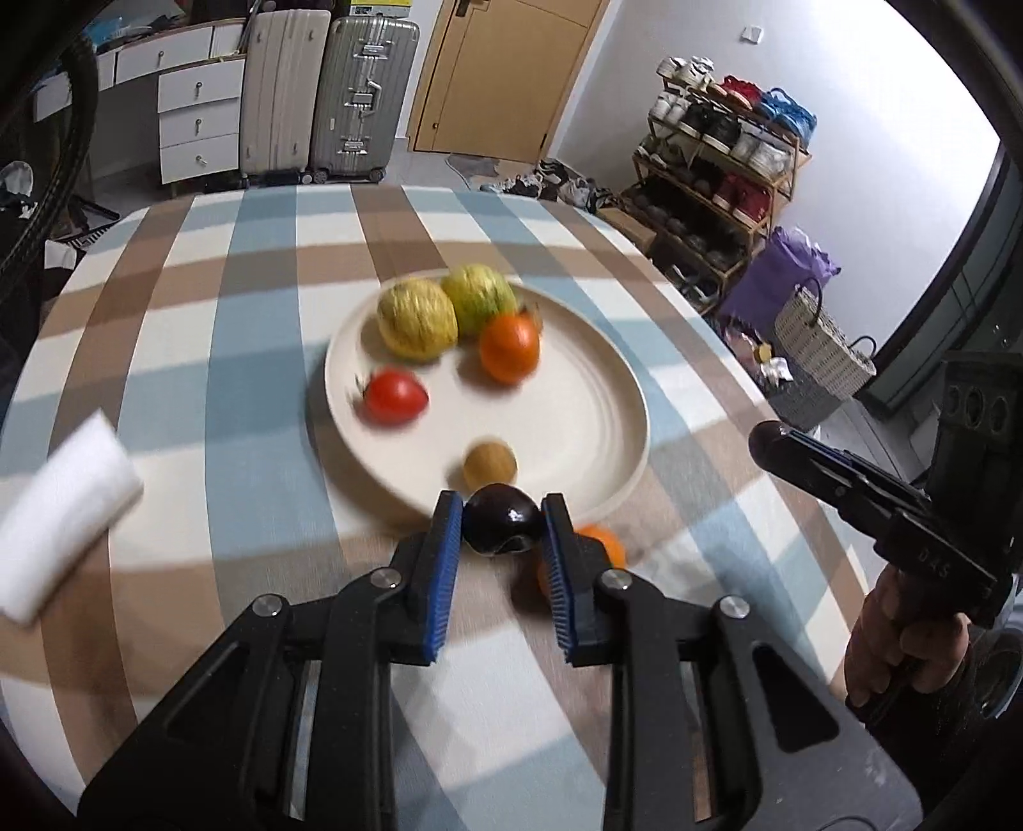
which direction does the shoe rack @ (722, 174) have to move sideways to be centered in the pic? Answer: left
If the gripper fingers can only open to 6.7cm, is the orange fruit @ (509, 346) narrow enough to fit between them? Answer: Yes
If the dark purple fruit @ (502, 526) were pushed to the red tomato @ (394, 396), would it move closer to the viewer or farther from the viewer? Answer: farther
